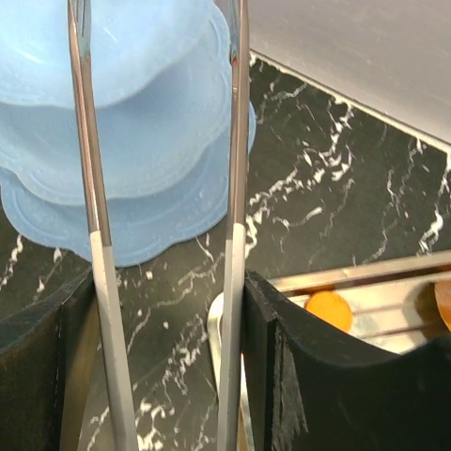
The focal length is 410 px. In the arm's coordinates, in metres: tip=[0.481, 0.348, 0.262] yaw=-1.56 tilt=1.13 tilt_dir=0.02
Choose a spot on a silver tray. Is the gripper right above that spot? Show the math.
Silver tray: at (384, 288)
Spot straight below the gripper: (184, 312)
Offset right in the picture ≈ 0.189 m
Offset up in the picture ≈ 0.019 m
Picture right, in the arm's axes = (cos(yaw), sin(yaw)) = (cos(-1.56), sin(-1.56)) = (0.011, -1.000)
Picture up, in the arm's axes = (-sin(yaw), cos(yaw)) = (1.000, 0.011)
Move = offset right × picture right + offset up × picture up = 0.189 × (0.011, -1.000) + 0.019 × (1.000, 0.011) = (0.021, -0.189) m
Goal = tip + move = (0.481, 0.348) + (0.021, -0.189) = (0.502, 0.159) m
Length of the move = √(0.021² + (-0.189)²) = 0.190 m
Lined up (within 0.02 m)? 0.190 ≥ 0.02, so no
